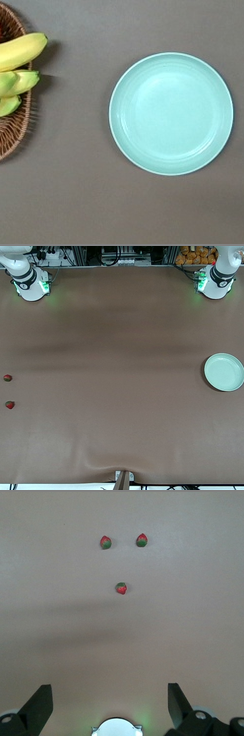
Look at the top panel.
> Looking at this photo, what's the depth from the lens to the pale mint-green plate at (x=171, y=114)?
~63.3 cm
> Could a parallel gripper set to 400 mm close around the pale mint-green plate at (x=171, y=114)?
yes
